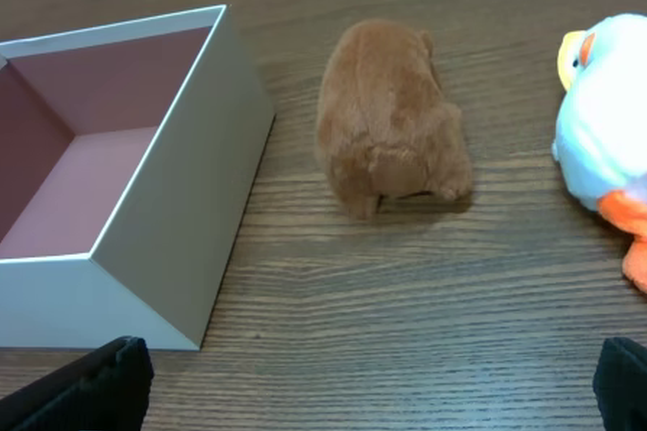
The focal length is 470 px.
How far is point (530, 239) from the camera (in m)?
0.25
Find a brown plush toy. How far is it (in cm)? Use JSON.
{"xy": [391, 149], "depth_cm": 23.2}
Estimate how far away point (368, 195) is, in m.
0.27
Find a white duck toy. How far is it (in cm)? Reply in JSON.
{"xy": [641, 149], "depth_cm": 20.8}
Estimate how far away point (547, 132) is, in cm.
29.6
